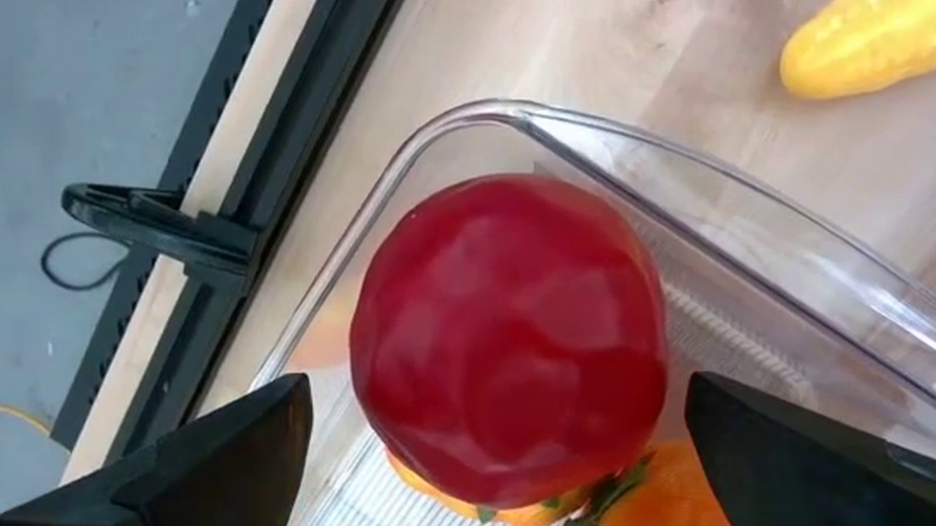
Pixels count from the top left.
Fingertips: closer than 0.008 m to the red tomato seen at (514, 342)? no
